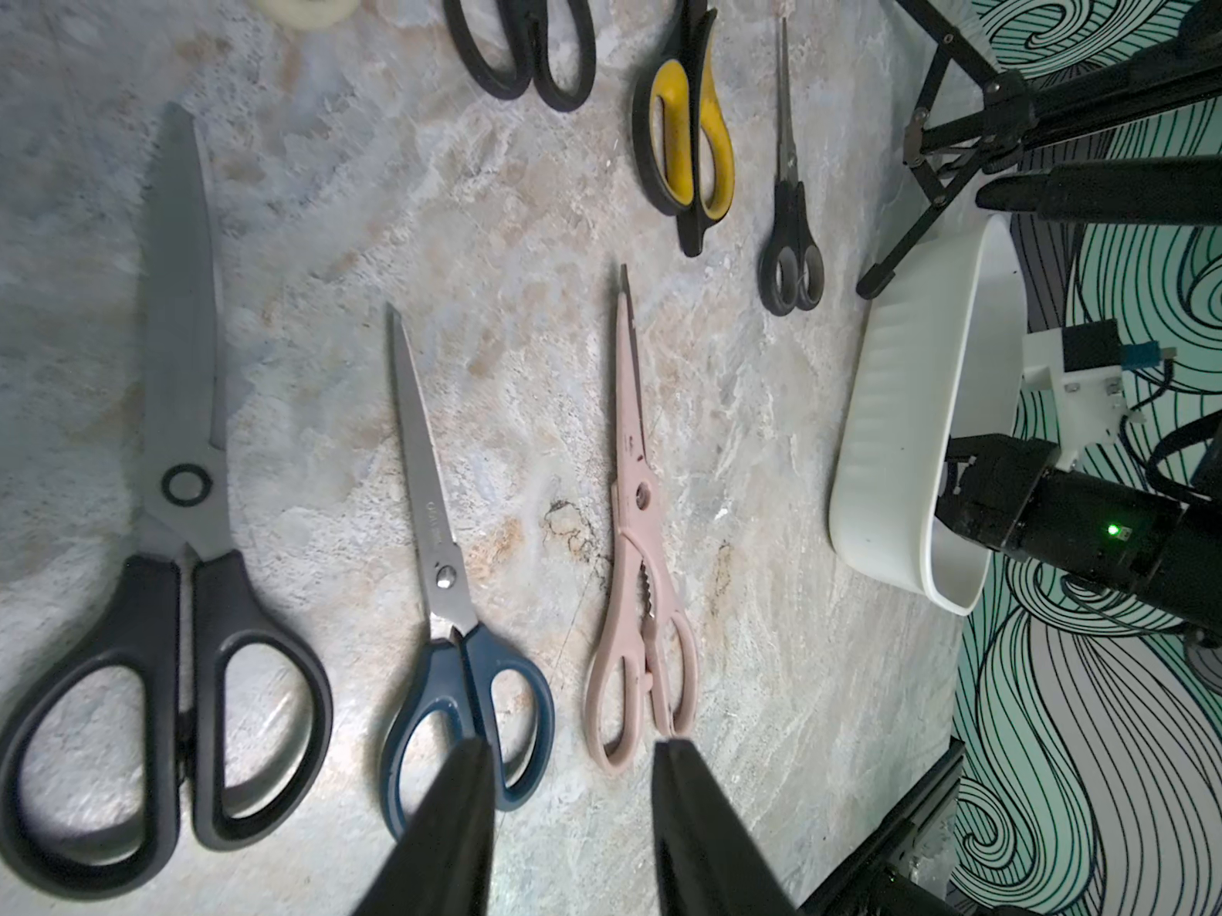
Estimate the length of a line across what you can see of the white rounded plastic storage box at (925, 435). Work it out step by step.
Physical size ≈ 21.4 cm
Opposite edges: (900, 587), (960, 234)
Size in the image = √((960 − 900)² + (587 − 234)²) = 358 px
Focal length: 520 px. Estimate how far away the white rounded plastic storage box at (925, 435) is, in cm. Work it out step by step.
Distance = focal length × physical size ÷ size in the image = 520 × 21.4 ÷ 358 = 31.1 cm
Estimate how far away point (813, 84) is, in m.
0.302
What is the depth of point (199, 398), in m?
0.126
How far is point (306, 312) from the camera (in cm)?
14.4
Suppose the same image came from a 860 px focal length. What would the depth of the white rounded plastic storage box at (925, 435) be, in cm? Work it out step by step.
Distance = focal length × physical size ÷ size in the image = 860 × 21.4 ÷ 358 = 51.4 cm
